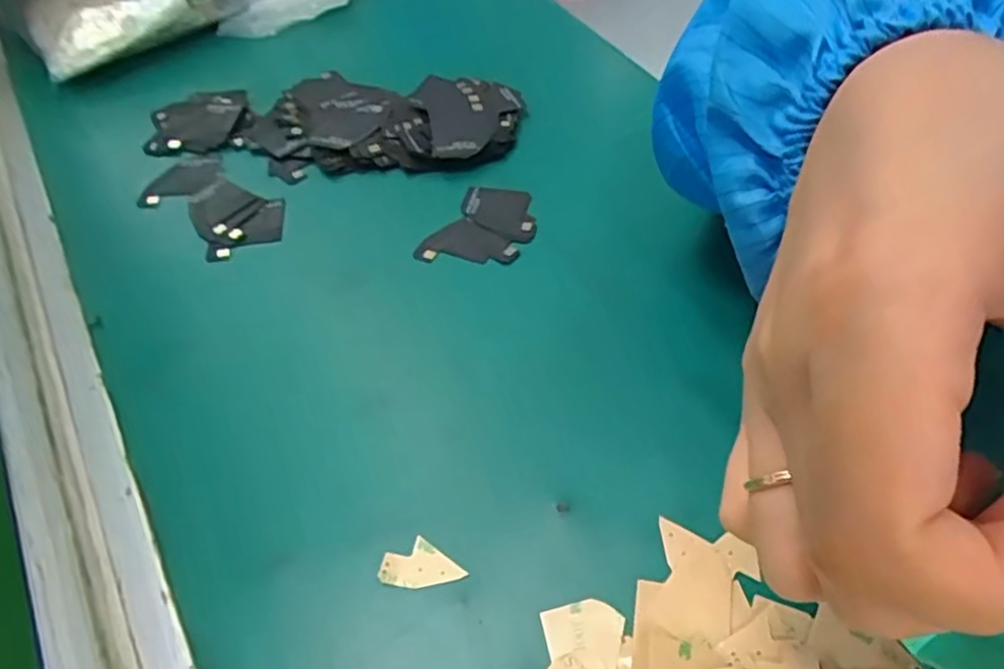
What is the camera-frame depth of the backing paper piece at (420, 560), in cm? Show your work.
Opposite edges: (378, 579), (457, 563)
Physical size parallel to the image plane ≈ 2.6 cm
Size in the image = √((457 − 378)² + (579 − 563)²) = 81 px
Focal length ≈ 690 px
Depth = focal length × physical size / size in the image = 690 × 2.6 / 81 = 22.1 cm
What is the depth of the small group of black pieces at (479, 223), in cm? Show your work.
Opposite edges: (428, 235), (533, 239)
Physical size parallel to the image plane ≈ 4.7 cm
Size in the image = √((533 − 428)² + (239 − 235)²) = 105 px
Depth = focal length × physical size / size in the image = 690 × 4.7 / 105 = 30.9 cm
